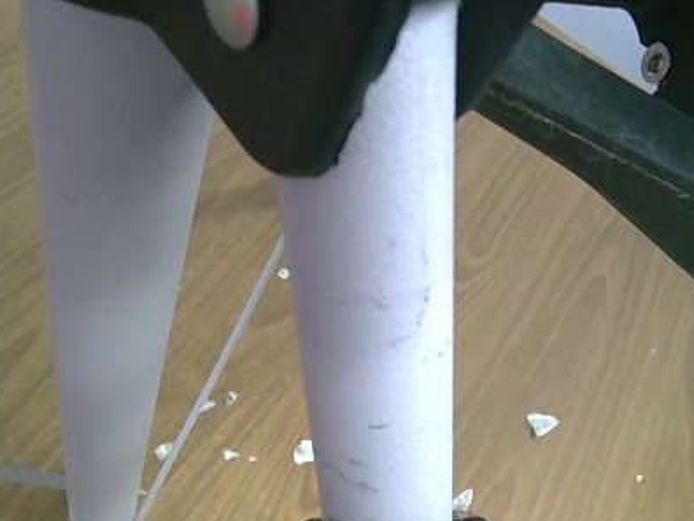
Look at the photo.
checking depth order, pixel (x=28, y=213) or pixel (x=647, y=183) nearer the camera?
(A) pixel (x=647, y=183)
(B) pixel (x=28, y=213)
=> (A) pixel (x=647, y=183)
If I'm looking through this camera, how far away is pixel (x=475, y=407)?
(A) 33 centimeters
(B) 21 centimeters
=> (A) 33 centimeters
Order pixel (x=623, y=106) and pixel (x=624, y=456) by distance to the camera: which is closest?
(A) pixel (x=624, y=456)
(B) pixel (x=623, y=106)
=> (B) pixel (x=623, y=106)
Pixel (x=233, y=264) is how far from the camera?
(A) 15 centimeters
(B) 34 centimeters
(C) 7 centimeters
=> (B) 34 centimeters
